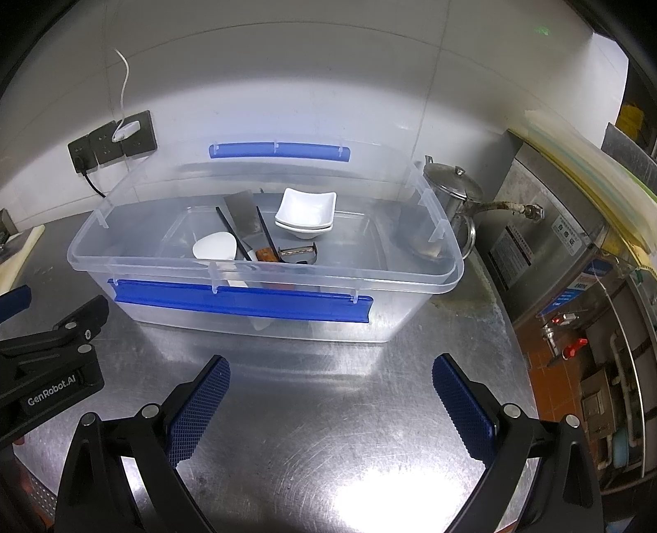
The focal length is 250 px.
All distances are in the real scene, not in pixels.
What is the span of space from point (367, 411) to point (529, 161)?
456mm

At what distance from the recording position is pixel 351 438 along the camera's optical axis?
19.6 cm

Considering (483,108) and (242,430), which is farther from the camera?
(483,108)

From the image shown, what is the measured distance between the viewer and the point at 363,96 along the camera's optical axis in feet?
1.29

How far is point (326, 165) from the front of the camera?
1.421 ft

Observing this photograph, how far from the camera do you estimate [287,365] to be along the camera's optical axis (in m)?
0.24

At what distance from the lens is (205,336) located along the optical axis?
0.25m

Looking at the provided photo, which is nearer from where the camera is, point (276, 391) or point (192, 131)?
point (276, 391)

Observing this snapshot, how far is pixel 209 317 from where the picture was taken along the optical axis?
227 mm

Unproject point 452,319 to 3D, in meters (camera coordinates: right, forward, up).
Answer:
(0.161, 0.295, -0.066)

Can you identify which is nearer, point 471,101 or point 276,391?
point 276,391

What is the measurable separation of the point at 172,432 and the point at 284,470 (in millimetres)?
183

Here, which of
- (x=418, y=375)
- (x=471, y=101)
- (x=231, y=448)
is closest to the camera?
(x=231, y=448)

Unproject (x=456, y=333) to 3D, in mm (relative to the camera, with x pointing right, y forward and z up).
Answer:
(162, 282, -83)

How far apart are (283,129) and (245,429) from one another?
0.48 m

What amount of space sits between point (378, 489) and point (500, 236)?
454mm

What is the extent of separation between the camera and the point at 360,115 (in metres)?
0.42

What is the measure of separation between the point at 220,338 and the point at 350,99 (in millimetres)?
448

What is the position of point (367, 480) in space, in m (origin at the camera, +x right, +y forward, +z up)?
(0.036, 0.168, -0.195)

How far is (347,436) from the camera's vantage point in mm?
197

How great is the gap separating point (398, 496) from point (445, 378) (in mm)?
185

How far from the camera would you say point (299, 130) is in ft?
1.43

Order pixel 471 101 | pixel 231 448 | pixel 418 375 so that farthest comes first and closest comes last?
pixel 471 101 → pixel 418 375 → pixel 231 448
